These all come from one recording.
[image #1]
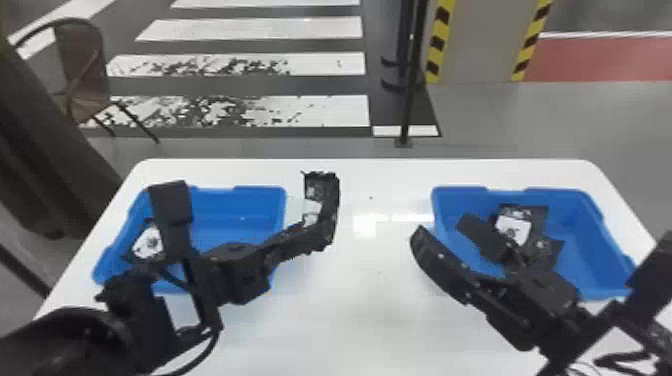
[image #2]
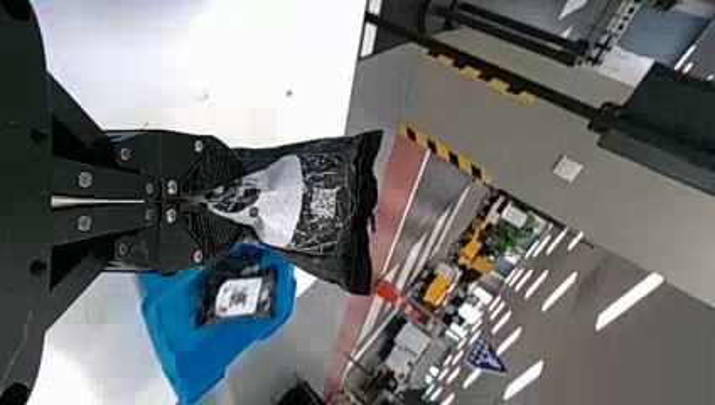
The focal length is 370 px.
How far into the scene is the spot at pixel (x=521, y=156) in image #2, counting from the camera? 7.6 ft.
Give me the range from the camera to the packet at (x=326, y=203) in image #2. 0.5 ft.
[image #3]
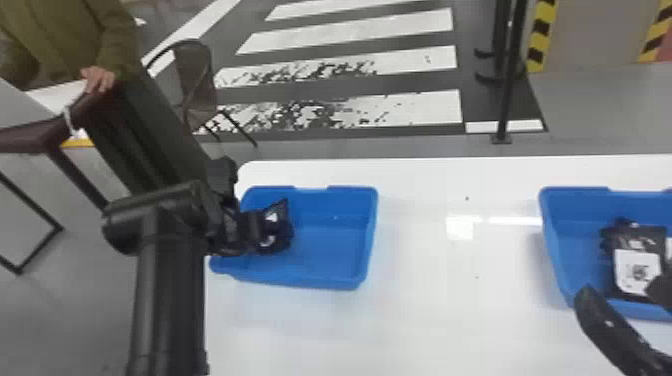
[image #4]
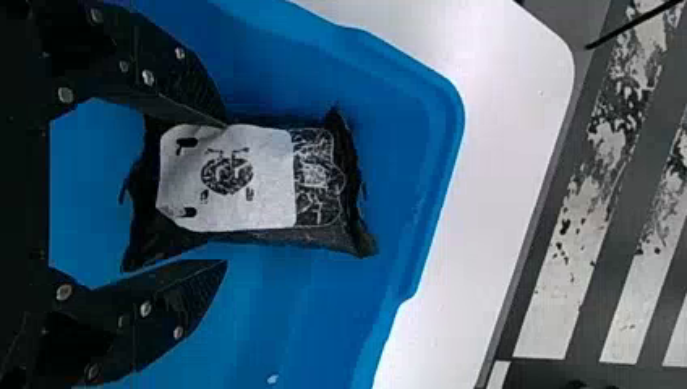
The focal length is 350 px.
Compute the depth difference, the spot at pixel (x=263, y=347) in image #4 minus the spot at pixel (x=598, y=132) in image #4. -4.4 ft.
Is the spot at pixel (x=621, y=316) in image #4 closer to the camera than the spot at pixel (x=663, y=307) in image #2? Yes.
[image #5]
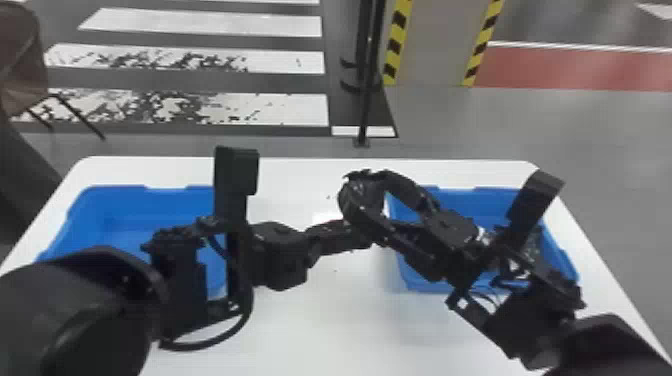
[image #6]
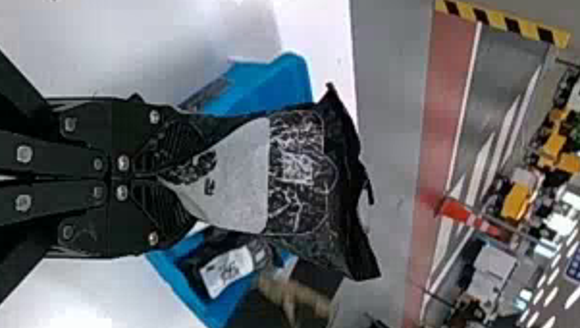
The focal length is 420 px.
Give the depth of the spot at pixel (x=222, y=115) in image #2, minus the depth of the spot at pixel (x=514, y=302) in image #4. -3.6 ft.
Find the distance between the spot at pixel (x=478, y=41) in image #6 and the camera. 11.2 ft.
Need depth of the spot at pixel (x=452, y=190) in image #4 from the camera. 0.9 ft.
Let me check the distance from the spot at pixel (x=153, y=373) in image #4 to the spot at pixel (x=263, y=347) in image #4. 0.2 ft.
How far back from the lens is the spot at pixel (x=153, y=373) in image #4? 0.7 ft.
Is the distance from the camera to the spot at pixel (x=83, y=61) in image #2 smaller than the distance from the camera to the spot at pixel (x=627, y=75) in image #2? Yes.
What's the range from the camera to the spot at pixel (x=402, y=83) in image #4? 0.6 ft.
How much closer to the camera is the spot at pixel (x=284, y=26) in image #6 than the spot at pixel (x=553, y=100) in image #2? 2.8 ft.
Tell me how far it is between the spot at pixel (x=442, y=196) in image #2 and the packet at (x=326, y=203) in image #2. 18.0 ft.
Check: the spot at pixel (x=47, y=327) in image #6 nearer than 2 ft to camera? Yes.
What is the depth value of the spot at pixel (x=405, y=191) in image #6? 11.9 ft.
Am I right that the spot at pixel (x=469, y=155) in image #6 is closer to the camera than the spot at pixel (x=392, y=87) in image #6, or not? No.
